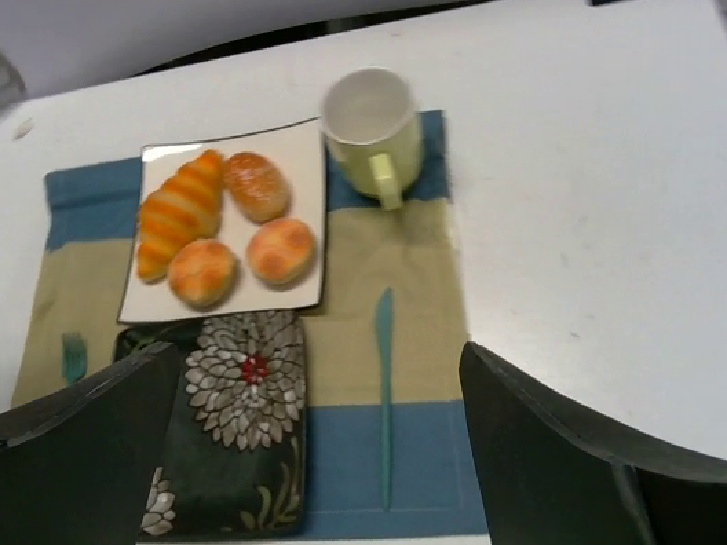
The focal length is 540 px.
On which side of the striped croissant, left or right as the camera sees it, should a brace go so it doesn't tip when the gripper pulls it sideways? Right
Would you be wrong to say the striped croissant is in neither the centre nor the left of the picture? Yes
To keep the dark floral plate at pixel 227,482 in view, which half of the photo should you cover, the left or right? Right
